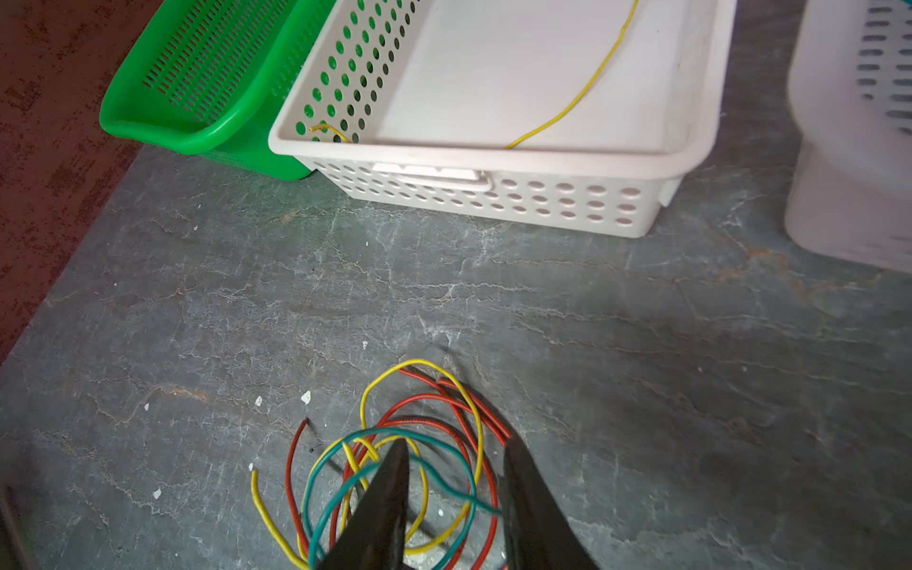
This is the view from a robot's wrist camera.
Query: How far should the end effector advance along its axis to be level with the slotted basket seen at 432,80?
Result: about 28.4 cm
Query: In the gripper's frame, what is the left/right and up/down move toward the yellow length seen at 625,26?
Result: right 12.9 cm, up 13.9 cm
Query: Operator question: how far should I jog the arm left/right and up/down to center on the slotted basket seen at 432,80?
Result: left 2.0 cm, up 11.0 cm
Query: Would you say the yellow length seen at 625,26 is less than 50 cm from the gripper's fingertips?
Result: yes
